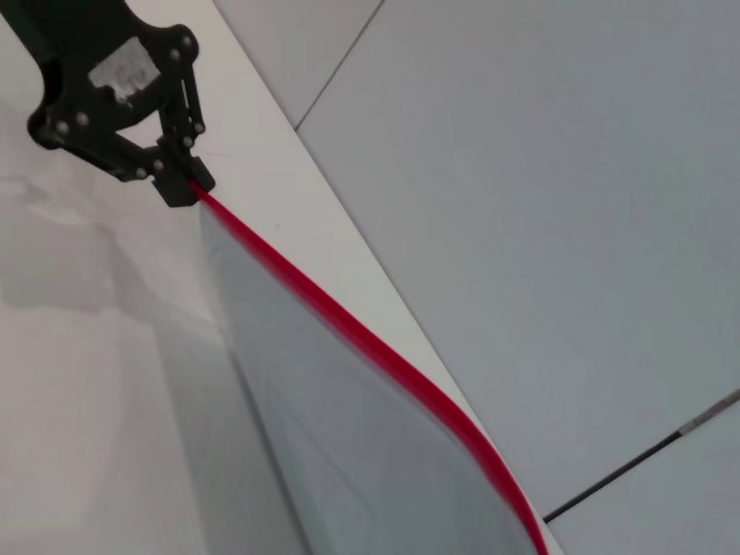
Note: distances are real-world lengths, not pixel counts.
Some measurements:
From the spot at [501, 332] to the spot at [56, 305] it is twenty-nine centimetres.
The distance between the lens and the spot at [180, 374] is thirty-eight centimetres.
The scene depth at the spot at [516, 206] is forty-nine centimetres.
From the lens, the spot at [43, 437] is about thirty-one centimetres away.
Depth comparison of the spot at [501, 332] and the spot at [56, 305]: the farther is the spot at [501, 332].
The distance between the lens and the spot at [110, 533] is thirty centimetres.
